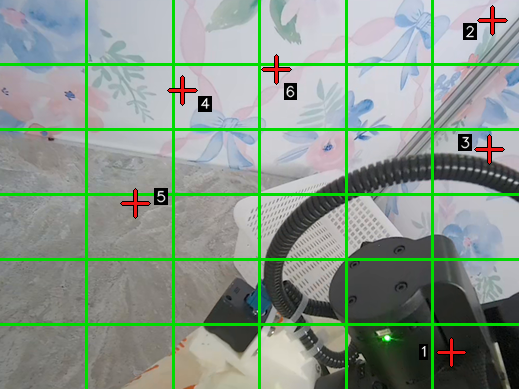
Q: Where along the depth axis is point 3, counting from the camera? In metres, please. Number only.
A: 0.740
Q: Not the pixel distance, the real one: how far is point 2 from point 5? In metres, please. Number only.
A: 0.772
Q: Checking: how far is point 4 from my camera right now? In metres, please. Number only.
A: 0.613
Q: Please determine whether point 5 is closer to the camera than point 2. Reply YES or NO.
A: YES
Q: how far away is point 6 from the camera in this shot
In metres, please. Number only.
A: 0.635
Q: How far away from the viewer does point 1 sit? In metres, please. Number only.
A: 0.151
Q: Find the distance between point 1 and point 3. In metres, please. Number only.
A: 0.757
